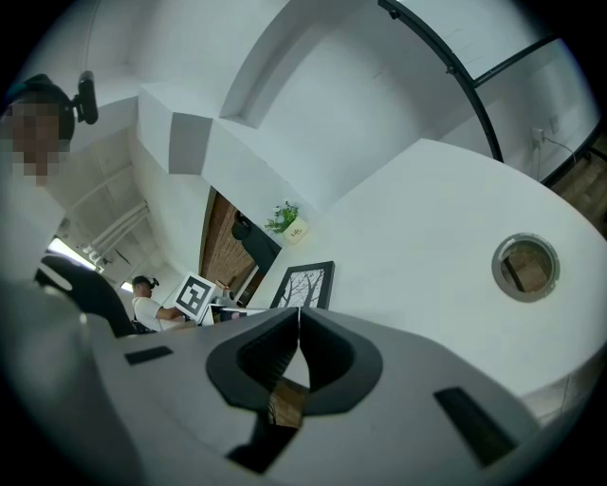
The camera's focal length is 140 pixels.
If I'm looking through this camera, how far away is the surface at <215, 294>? approx. 20.6 cm
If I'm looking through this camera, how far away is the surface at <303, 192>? approx. 65.2 cm
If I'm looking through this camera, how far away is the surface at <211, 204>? approx. 112.1 cm
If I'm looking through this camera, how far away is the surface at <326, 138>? approx. 58.5 cm
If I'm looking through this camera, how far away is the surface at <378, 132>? approx. 48.9 cm
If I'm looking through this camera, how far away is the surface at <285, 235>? approx. 63.4 cm
